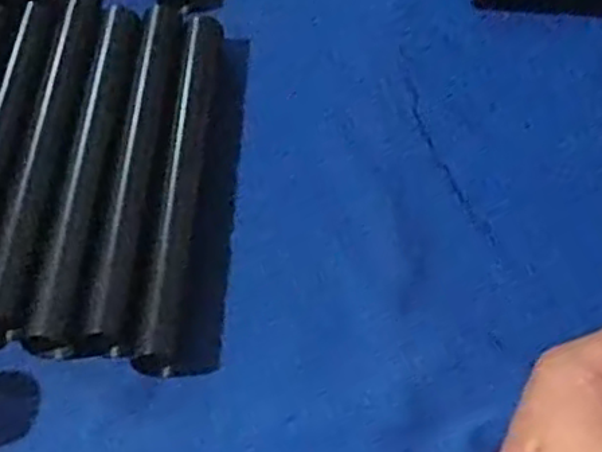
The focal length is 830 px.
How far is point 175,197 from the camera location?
41.6 centimetres

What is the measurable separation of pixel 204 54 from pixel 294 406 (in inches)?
8.50

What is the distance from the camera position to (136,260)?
0.391 meters

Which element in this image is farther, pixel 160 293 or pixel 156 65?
pixel 156 65

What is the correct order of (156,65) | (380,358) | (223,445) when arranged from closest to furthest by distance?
(223,445) → (380,358) → (156,65)

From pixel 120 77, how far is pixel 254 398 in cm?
20.1

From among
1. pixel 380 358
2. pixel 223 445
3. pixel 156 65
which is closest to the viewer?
pixel 223 445

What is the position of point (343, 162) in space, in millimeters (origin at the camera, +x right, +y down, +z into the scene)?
(23, -35, 467)

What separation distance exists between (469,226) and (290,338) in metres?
0.115

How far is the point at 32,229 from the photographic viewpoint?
15.60 inches

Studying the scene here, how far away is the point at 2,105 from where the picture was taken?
439 mm

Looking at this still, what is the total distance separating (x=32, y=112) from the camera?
43.9 cm

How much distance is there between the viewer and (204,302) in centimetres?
39.4

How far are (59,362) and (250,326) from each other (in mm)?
92

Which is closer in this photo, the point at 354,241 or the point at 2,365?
the point at 2,365

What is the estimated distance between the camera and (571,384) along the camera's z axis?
310 millimetres

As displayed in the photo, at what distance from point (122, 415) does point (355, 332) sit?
0.118 m

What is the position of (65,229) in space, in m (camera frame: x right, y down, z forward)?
(-0.116, 0.002, 0.398)

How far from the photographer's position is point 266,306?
0.407 meters

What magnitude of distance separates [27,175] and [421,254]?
0.206m

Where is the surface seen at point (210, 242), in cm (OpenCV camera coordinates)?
(-4.6, 0.9, 41.4)

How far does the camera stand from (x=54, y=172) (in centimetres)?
41.7

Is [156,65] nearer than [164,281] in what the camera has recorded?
No
